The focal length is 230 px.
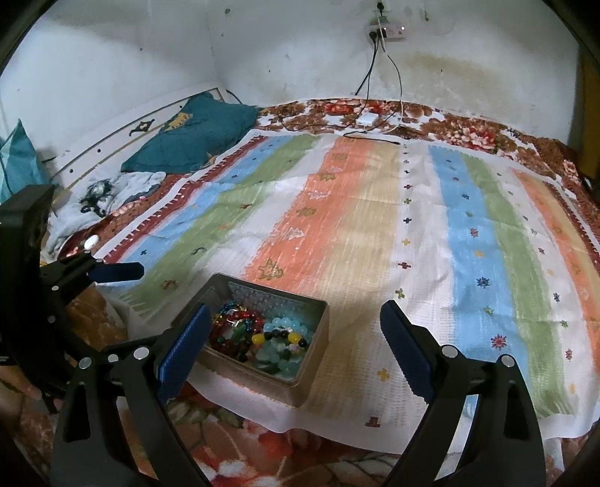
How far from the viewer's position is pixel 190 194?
1.850 ft

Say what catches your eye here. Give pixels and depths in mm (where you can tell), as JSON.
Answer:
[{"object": "white charger", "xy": [365, 120], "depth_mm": 830}, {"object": "tin", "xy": [261, 381], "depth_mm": 165}, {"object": "teal pillow", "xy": [195, 141], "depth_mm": 713}, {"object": "wall socket", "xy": [386, 32]}, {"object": "floral bedsheet", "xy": [468, 135], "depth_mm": 654}]

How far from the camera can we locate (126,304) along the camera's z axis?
27.6 centimetres

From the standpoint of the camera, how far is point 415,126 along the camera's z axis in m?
0.739

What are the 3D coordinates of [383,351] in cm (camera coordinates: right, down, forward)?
(9.0, 11.3, 21.5)

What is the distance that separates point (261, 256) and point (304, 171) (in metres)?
0.299

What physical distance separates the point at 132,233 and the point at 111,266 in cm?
38.5

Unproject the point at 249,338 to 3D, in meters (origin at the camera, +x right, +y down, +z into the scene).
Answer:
(-0.055, 0.104, 0.242)

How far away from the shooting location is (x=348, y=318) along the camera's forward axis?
264 millimetres

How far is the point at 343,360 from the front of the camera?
0.220m

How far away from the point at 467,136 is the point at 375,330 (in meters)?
0.888

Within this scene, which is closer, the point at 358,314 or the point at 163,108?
the point at 358,314

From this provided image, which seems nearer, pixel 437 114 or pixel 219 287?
pixel 219 287

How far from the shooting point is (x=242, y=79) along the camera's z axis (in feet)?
3.419

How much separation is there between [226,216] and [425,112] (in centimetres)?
91.7

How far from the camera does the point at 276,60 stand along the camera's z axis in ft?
2.990

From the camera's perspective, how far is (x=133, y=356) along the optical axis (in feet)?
0.202

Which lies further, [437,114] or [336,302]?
[437,114]
